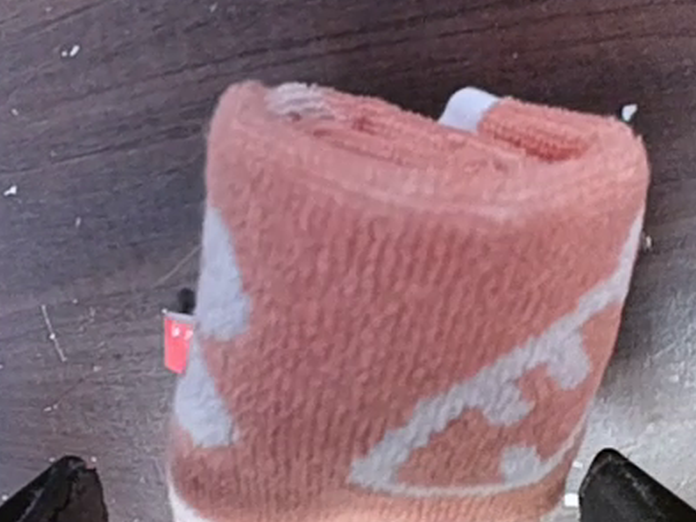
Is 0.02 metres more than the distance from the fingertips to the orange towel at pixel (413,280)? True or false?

False

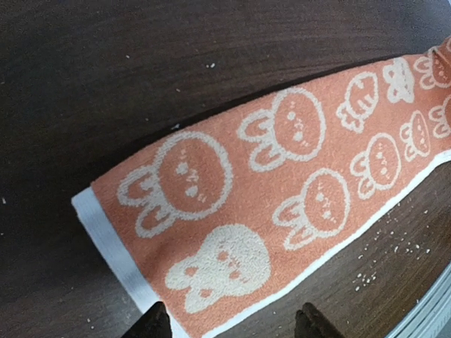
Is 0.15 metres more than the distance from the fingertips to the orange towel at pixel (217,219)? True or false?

True

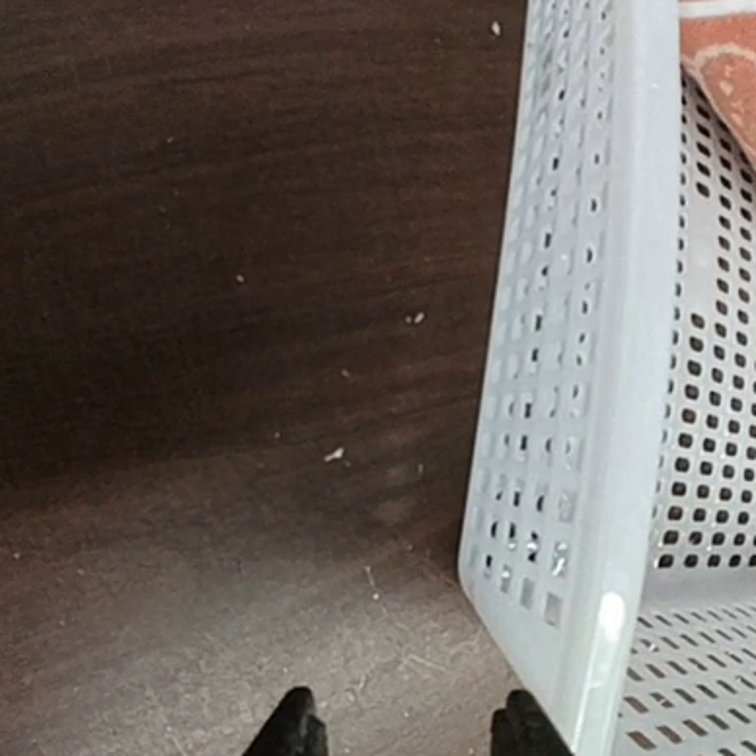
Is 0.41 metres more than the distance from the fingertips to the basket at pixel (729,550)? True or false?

True

